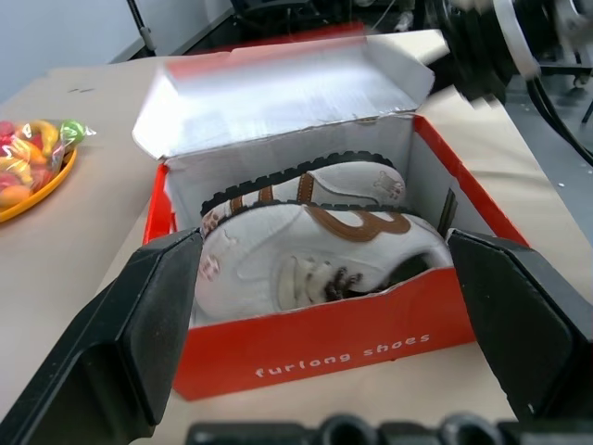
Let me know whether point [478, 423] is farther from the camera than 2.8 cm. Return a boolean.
True
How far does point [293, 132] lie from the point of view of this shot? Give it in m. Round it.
0.23 m
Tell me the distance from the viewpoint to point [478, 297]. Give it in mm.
87 mm
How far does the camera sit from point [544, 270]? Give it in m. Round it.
0.07 m
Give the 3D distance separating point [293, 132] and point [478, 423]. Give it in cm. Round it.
21 cm
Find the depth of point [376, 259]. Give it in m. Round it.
0.17 m
